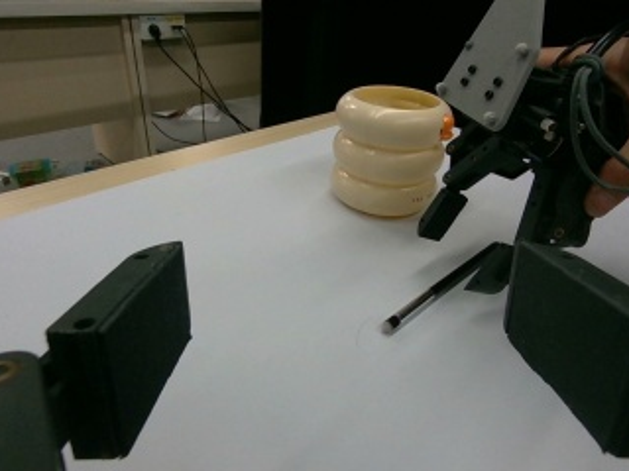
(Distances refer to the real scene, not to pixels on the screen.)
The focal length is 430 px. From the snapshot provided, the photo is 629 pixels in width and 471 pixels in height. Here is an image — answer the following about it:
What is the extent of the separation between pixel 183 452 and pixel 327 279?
0.504 ft

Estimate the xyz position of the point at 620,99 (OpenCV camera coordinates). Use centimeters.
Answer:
(16.1, -7.2, 22.3)

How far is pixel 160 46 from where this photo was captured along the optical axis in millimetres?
1546

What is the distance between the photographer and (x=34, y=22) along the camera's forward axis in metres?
1.277

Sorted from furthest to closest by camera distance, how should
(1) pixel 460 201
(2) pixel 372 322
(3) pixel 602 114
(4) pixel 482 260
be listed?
(4) pixel 482 260, (1) pixel 460 201, (2) pixel 372 322, (3) pixel 602 114

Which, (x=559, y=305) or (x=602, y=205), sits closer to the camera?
(x=559, y=305)

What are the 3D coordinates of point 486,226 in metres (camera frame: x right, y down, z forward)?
(0.162, -0.008, 0.402)

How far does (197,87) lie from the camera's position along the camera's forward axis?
1725mm

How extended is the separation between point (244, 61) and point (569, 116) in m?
1.785

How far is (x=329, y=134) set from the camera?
0.590m

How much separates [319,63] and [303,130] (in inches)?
23.28

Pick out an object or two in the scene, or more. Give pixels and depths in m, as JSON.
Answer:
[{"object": "brush", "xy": [439, 289], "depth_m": 0.303}, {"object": "cream holder", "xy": [390, 148], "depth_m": 0.352}]

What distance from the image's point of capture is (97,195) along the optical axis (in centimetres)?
39.7

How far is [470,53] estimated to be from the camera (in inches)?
9.34

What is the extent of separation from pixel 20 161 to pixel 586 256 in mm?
2172

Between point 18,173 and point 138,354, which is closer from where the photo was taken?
point 138,354

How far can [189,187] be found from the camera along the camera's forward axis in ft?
1.390

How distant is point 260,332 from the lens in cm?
26.4
